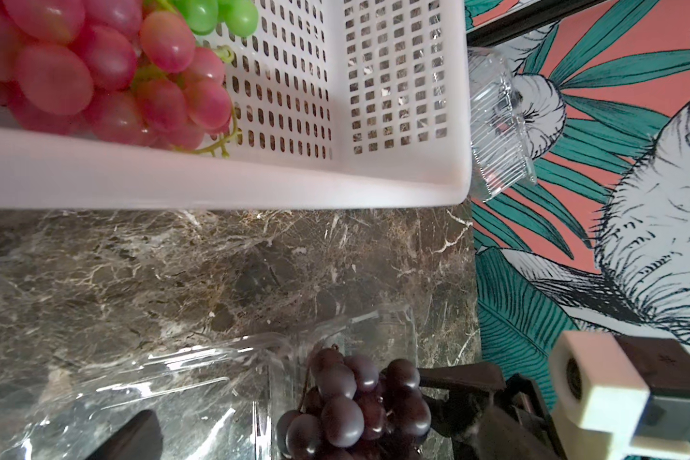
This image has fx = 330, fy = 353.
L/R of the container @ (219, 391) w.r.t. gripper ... Left
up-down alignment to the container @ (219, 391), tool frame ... Down: 83 mm
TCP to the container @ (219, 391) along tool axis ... 80 mm
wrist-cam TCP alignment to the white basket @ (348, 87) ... Right: 29 mm, up: 72 mm
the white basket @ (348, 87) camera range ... 290 mm
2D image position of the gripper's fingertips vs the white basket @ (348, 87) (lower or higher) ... Lower
